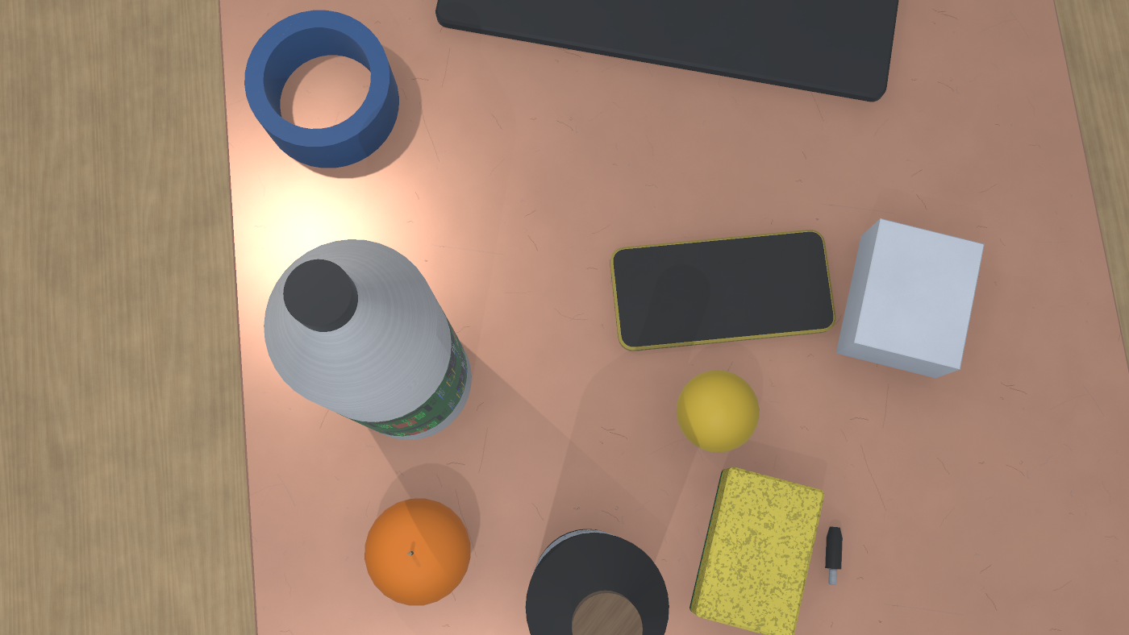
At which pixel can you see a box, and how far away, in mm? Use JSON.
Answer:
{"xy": [910, 299], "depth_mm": 748}

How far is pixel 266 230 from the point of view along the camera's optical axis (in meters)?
0.81

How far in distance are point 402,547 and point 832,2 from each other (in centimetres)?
50.8

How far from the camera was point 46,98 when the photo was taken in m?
1.50

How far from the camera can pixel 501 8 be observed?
0.82 m

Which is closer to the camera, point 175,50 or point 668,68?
point 668,68

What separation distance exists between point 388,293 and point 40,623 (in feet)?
3.60

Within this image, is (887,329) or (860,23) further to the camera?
(860,23)

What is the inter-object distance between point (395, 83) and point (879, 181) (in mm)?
367

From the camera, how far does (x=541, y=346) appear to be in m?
0.79

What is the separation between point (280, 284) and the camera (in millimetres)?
551

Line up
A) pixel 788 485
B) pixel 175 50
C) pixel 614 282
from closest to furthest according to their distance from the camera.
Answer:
pixel 788 485
pixel 614 282
pixel 175 50

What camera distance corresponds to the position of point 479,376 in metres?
0.79

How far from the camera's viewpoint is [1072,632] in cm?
76.0

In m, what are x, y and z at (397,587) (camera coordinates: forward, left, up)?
(0.705, 0.107, -0.173)

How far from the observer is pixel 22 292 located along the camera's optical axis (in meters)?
1.45

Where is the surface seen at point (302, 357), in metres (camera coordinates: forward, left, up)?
(0.524, 0.125, -0.019)

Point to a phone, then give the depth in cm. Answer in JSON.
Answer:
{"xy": [722, 290], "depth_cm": 79.2}

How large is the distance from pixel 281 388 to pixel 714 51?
404 mm
